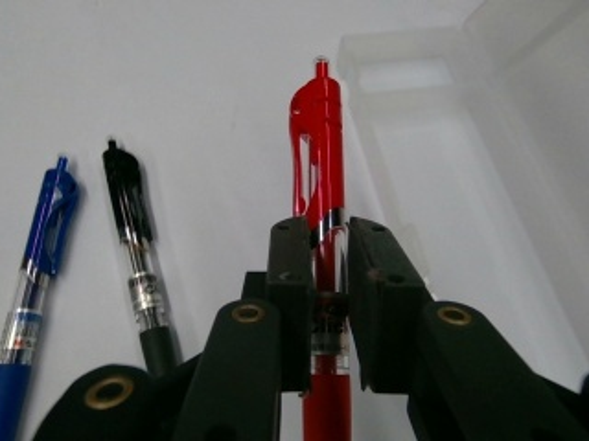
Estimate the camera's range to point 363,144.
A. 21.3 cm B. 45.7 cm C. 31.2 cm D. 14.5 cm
A
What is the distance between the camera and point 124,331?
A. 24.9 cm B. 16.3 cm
B
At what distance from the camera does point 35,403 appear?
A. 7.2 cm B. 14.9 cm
B
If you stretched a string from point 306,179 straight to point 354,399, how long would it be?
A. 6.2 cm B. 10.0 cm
B
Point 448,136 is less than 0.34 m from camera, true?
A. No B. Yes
B
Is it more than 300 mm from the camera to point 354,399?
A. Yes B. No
B
